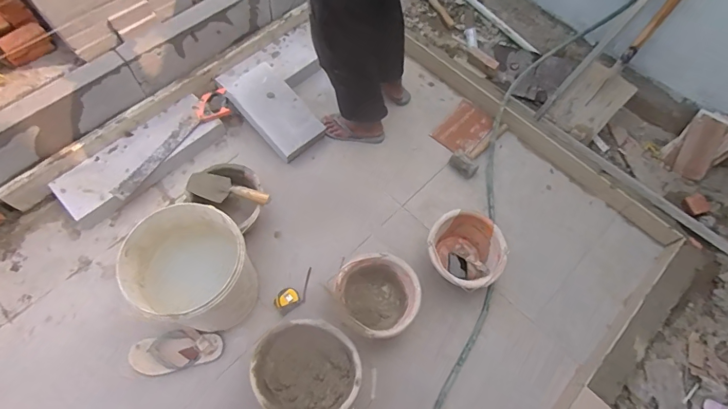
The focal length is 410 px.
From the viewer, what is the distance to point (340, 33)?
1.166m

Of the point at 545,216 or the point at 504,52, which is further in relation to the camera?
the point at 504,52

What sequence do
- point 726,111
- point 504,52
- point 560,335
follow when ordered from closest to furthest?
point 560,335
point 726,111
point 504,52

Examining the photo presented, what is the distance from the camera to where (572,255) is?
149.4cm

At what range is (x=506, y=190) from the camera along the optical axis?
1.603 m

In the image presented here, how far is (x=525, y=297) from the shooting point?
4.615 feet

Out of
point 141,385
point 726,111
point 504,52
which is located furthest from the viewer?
point 504,52

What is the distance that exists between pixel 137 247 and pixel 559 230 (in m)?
1.408

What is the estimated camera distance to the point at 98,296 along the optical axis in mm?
1291

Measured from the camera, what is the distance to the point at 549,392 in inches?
48.93

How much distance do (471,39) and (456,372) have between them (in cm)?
147.7

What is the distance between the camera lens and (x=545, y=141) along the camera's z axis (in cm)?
158.1

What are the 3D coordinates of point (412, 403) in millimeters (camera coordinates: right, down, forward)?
(143, 593, 1222)

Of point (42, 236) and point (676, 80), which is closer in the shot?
point (42, 236)

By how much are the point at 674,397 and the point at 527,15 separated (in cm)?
158.8

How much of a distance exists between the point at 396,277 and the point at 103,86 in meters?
1.127

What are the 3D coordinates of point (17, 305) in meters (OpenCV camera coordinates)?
(-1.063, 0.310, 1.255)

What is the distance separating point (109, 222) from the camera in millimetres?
1393

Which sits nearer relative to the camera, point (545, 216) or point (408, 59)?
point (545, 216)

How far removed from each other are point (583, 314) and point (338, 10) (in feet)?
4.063

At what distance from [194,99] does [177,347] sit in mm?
888

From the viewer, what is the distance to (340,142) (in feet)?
5.253

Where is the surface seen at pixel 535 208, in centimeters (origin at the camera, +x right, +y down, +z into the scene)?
(65.6, 1.5, 156.8)
